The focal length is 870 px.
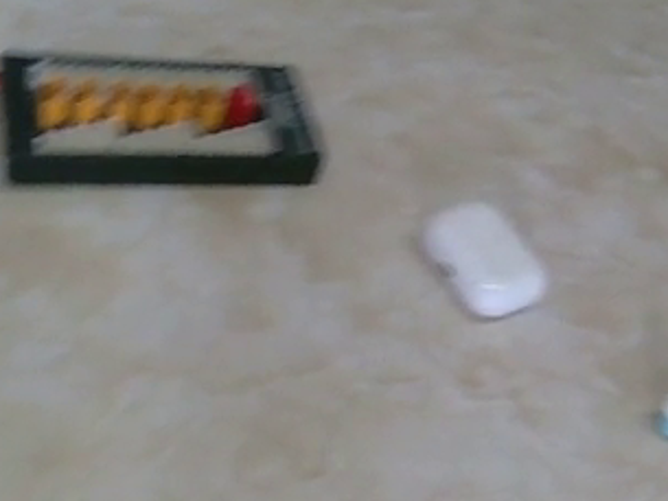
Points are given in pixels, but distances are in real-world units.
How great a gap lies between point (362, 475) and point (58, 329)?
0.129 meters

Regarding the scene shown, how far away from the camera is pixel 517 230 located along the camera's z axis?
17.33 inches

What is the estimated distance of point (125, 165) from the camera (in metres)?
0.375

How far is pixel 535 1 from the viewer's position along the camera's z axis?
1.960 ft

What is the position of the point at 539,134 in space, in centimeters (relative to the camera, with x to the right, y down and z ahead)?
(11.9, -6.7, 49.9)

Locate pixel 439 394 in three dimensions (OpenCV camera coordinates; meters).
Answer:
(0.044, 0.061, 0.360)

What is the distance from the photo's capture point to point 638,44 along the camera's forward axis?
0.600 m

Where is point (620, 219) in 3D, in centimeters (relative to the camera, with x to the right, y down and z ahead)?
(15.7, -1.7, 47.0)

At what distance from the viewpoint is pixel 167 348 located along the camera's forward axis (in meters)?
0.338

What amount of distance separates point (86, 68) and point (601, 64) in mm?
339

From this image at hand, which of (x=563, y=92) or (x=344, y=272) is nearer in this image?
(x=344, y=272)

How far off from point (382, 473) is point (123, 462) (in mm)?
97

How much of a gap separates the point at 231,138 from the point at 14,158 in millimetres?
95

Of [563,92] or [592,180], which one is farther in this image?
[563,92]

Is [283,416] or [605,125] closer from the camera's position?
[283,416]

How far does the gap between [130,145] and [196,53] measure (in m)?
0.100

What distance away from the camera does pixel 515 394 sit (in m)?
0.371

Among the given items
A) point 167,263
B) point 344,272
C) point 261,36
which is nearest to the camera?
point 167,263

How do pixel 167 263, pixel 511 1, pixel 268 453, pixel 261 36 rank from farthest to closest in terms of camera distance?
pixel 511 1
pixel 261 36
pixel 167 263
pixel 268 453

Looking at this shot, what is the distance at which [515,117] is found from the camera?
50.3 centimetres

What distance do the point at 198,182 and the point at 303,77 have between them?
108 millimetres

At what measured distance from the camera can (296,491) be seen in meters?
0.314

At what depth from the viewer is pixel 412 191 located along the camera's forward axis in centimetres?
43.6
